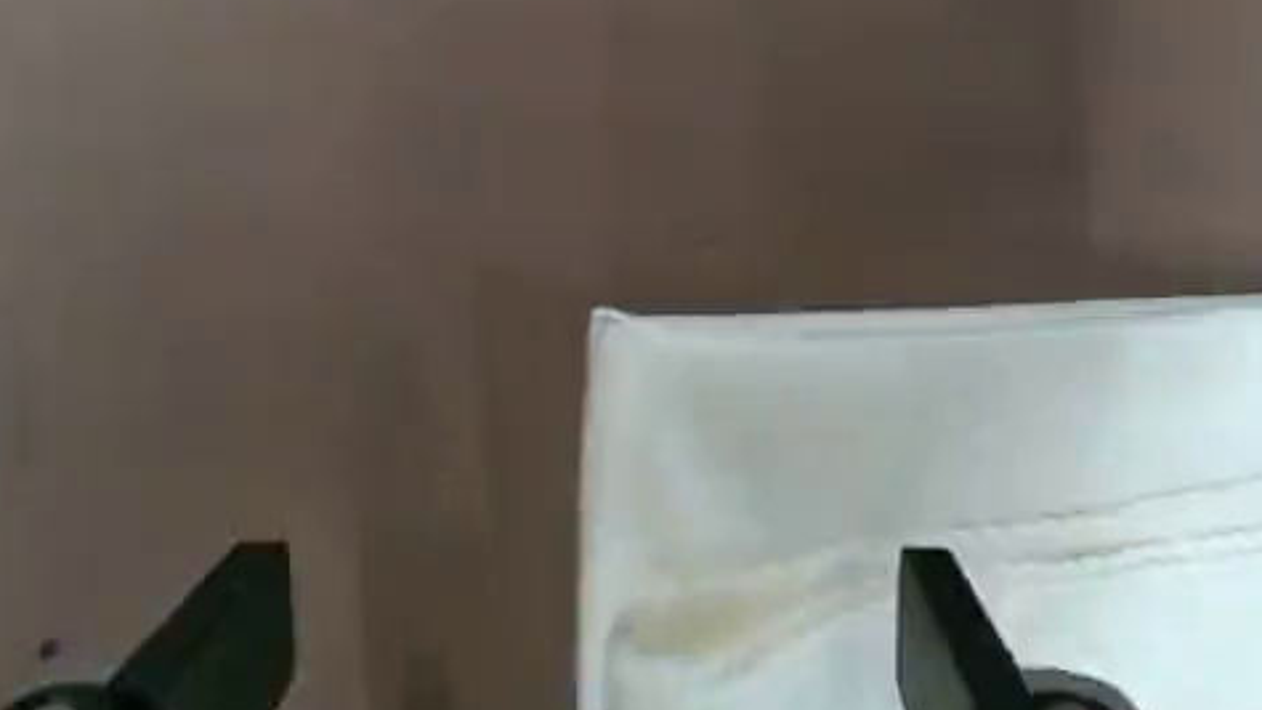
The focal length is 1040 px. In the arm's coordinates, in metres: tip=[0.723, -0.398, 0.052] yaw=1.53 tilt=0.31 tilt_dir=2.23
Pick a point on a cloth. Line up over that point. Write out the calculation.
Cloth: at (1215, 506)
Going straight down, the gripper lands at: (556, 499)
Error right in the picture: about 0.148 m
Error up in the picture: about -0.006 m
Picture right, in the arm's axes = (cos(yaw), sin(yaw)) = (cos(1.53), sin(1.53)) = (0.041, 0.999)
Picture up, in the arm's axes = (-sin(yaw), cos(yaw)) = (-0.999, 0.041)
Move = error right * picture right + error up * picture up = 0.148 * (0.041, 0.999) + (-0.006) * (-0.999, 0.041) = (0.012, 0.148) m
New position = tip + move = (0.723, -0.398) + (0.012, 0.148) = (0.735, -0.250) m
Length of the move = sqrt(0.012^2 + 0.148^2) = 0.148 m
Lined up before moving (within 0.02 m)? 0.148 >= 0.02, so no
